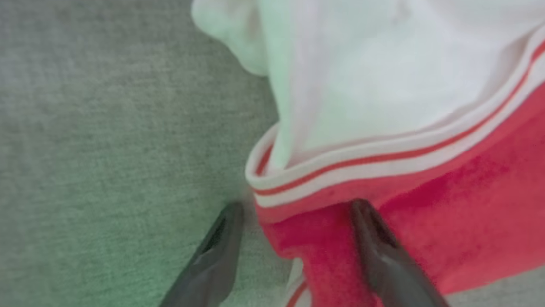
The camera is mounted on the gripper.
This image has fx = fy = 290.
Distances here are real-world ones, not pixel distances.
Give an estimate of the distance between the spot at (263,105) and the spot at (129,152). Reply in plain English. approx 0.044 meters
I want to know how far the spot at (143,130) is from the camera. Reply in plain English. Depth: 0.094 meters.
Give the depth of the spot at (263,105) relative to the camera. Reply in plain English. About 0.094 meters.
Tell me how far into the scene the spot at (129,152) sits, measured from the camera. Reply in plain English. 0.094 meters, roughly.
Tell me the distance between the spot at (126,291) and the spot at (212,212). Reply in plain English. About 0.040 meters apart.
